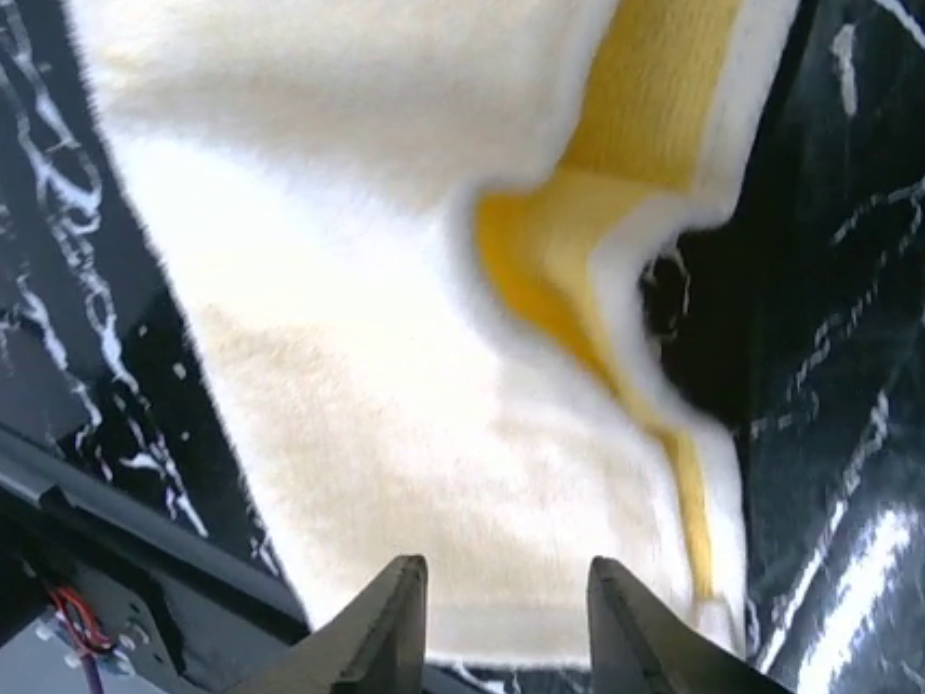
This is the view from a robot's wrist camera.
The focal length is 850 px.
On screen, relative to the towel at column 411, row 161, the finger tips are lower.
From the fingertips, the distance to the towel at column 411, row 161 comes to 0.073 m.
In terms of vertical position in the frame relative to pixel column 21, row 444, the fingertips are further down.
